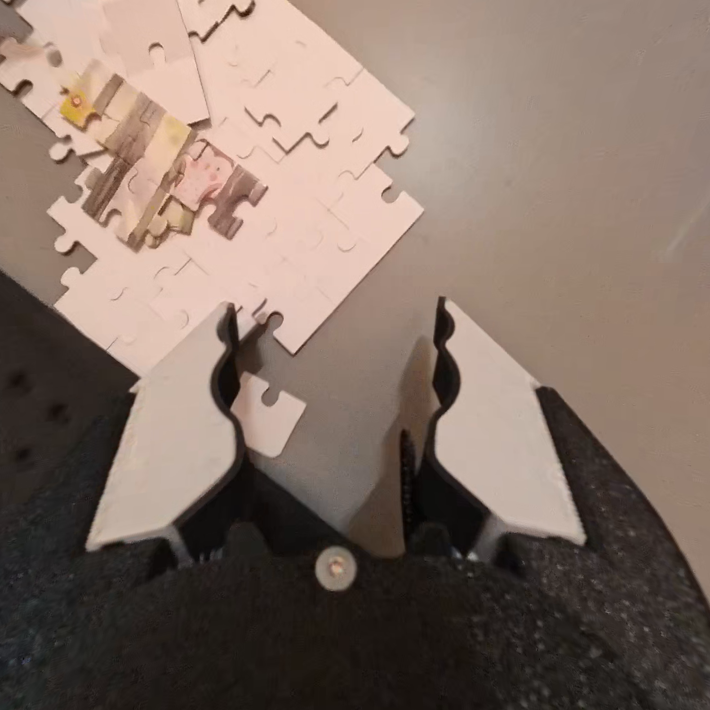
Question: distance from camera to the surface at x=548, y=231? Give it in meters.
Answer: 0.173

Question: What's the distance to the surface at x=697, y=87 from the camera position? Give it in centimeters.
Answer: 17.1

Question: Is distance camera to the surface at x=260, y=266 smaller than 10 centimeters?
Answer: no

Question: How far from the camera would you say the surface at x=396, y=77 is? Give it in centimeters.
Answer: 17.0

